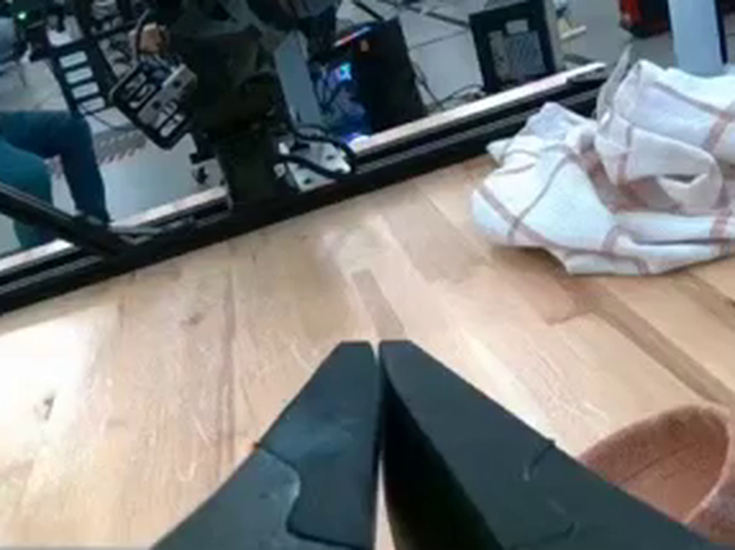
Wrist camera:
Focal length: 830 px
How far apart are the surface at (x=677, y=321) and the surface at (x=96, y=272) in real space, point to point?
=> 51.6 cm.
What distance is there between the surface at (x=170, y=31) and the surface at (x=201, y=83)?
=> 6.9 cm.
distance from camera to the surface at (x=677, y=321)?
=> 45.1 cm.
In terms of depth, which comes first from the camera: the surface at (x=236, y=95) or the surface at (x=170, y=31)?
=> The surface at (x=170, y=31).
